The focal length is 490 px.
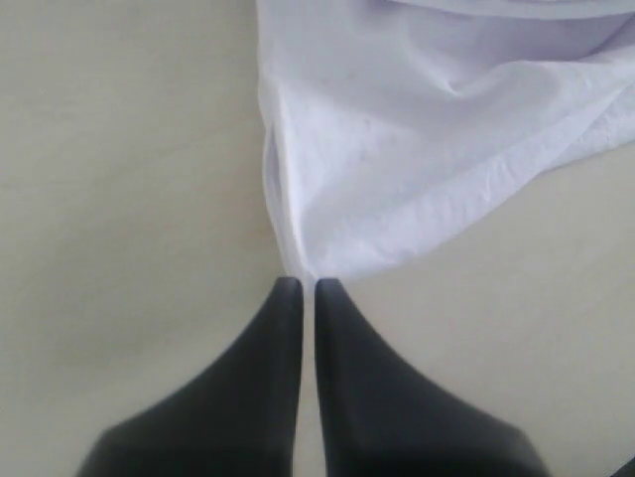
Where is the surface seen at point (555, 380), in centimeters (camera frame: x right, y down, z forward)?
(11.7, 8.0, 24.1)

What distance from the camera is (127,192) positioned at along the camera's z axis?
176mm

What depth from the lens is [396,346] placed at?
212 mm

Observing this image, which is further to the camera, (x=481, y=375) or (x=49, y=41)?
(x=481, y=375)

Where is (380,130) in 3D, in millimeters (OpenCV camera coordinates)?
(26, -35, 198)

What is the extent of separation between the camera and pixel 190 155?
0.603 feet

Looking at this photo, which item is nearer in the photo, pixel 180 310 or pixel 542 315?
pixel 180 310

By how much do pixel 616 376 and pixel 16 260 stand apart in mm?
280

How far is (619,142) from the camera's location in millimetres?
248

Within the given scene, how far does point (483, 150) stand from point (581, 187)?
78mm

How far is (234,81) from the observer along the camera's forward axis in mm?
190

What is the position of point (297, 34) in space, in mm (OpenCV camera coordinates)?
(-7, -70, 188)

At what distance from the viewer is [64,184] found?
0.556ft

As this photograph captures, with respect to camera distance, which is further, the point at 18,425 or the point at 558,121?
the point at 558,121

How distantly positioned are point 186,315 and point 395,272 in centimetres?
8.9

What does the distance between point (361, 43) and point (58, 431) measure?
17.7cm

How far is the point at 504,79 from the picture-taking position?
206 mm

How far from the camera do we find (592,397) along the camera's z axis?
249 mm

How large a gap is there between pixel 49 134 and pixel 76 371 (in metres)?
0.08

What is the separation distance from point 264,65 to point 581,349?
20.6 cm

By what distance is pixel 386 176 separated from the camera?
196mm
